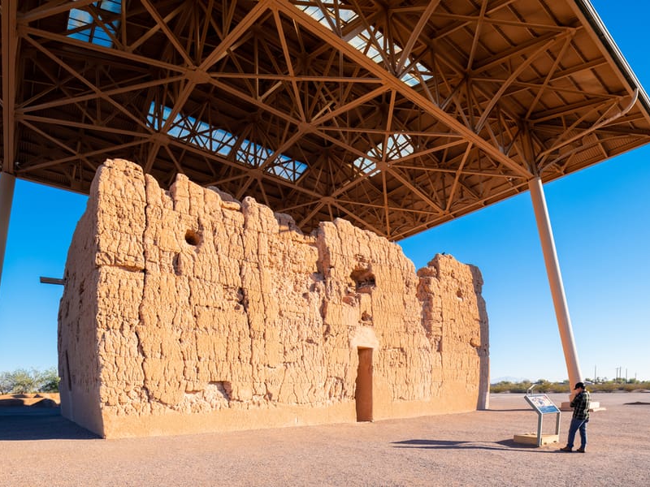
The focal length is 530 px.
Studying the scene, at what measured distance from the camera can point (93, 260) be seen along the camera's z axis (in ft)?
27.2

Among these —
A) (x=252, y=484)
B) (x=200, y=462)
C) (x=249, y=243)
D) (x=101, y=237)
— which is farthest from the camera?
(x=249, y=243)

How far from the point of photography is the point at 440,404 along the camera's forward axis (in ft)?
43.5

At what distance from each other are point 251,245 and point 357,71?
7027 millimetres

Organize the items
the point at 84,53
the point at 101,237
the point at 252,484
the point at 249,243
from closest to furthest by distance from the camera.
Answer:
the point at 252,484
the point at 101,237
the point at 249,243
the point at 84,53

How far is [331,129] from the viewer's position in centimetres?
1588

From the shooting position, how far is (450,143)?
1655cm

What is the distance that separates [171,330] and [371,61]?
24.8ft

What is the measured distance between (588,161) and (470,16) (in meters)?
8.84

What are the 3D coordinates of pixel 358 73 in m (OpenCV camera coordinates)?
(1.06, -5.34, 16.50)

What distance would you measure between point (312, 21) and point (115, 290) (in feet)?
22.3

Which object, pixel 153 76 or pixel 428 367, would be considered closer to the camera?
pixel 428 367

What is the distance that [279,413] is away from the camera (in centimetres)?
987

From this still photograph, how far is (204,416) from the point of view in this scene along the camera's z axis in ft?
29.0

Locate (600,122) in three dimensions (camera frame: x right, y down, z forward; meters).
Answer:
(8.50, -3.75, 16.07)

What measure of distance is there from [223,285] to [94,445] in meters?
3.35

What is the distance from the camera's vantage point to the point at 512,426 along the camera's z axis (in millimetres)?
10346

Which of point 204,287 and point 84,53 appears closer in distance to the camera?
point 204,287

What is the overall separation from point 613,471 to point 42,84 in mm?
16714

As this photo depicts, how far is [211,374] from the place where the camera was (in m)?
9.00

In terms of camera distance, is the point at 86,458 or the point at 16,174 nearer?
the point at 86,458

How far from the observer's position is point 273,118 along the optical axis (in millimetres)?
19424

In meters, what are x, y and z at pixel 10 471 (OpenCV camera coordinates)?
(-3.27, 2.37, 5.54)
